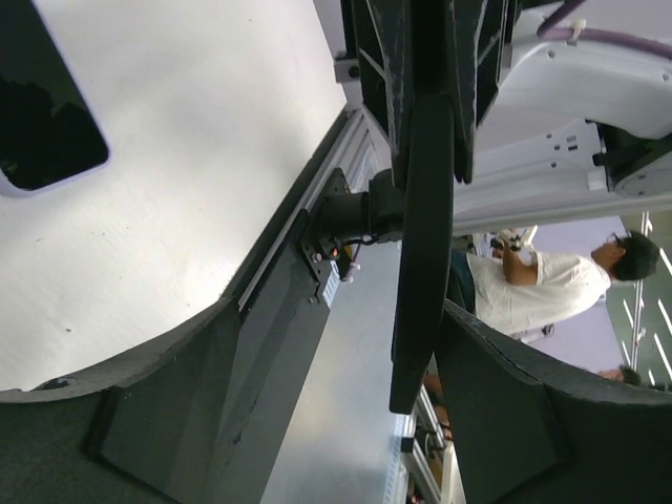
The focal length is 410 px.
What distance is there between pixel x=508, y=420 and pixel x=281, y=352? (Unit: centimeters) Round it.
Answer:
About 39 cm, straight-line.
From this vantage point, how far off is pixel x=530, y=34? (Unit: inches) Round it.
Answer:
11 in or so.
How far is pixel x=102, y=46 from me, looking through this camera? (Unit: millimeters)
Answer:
Looks like 291 mm.
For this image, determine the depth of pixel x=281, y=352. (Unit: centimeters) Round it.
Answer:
It's 45 cm away.
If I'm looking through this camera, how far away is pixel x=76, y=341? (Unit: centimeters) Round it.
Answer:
Close to 25 cm.
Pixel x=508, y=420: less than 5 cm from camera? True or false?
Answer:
false
